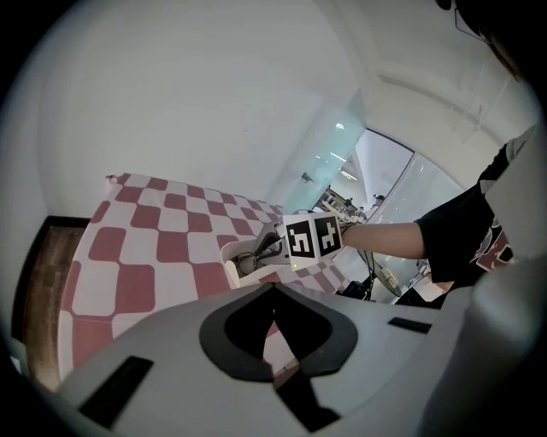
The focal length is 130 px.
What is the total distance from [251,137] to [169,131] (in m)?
0.64

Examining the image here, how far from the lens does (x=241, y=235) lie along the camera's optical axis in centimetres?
38.7

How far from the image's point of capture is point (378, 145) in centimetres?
175.5

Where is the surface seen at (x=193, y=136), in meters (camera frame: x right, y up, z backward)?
(-0.566, 0.602, -0.753)

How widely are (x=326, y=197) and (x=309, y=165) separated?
5.521 feet

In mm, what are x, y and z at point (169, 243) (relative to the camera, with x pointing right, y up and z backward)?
(-218, -52, -230)

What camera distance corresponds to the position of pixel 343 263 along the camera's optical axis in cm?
236.7

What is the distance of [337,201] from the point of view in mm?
2986

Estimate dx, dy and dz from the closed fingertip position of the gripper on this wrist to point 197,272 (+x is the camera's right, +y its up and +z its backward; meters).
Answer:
(-0.154, -0.051, -0.110)

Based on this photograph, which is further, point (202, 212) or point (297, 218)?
point (202, 212)

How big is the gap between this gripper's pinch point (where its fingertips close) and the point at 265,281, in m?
0.21

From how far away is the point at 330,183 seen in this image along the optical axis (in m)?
2.04

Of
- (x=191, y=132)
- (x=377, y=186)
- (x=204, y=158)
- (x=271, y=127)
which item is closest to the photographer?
(x=191, y=132)

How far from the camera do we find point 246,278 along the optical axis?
0.25 metres

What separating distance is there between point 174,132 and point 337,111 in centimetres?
169.5

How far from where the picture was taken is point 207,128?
0.77 m

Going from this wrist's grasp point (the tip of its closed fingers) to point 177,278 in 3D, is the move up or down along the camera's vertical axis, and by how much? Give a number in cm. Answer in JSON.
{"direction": "down", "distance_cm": 5.3}

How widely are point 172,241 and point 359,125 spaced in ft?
8.17

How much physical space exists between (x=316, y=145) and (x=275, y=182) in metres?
0.69

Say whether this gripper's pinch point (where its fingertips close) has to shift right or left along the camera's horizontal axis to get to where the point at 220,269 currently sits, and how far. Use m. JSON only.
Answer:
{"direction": "left", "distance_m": 0.119}

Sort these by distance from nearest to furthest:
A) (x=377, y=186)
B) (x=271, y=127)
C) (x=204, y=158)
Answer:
(x=204, y=158)
(x=271, y=127)
(x=377, y=186)

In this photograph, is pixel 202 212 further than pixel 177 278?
Yes

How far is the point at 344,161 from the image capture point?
1.85 metres

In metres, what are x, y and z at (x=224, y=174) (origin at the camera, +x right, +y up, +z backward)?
(-0.430, 0.404, -1.092)

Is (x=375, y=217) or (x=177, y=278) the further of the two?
(x=375, y=217)

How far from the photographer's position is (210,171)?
1.00 meters

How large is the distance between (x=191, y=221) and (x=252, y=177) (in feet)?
3.44
